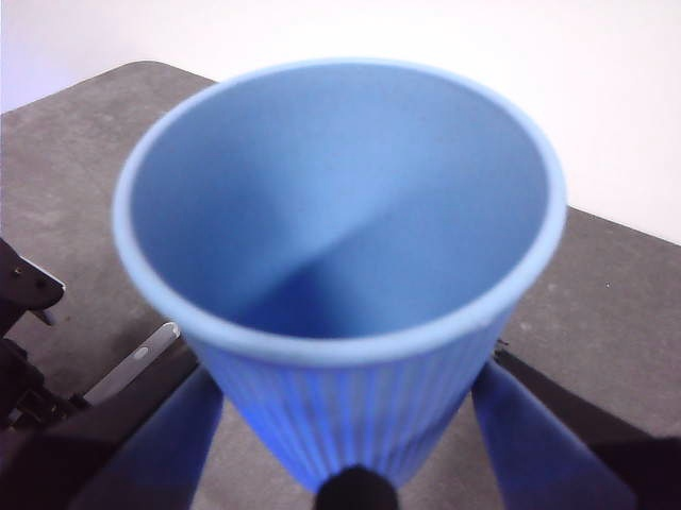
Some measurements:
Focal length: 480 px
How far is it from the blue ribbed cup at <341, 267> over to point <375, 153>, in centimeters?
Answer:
Approx. 4.1cm
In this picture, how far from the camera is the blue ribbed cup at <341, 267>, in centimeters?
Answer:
Approx. 14.8cm
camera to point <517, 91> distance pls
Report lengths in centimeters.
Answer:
Approx. 67.2cm
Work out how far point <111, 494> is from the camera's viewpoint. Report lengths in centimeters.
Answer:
Approx. 8.8cm
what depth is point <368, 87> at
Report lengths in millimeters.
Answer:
Approx. 111mm
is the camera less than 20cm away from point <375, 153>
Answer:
Yes
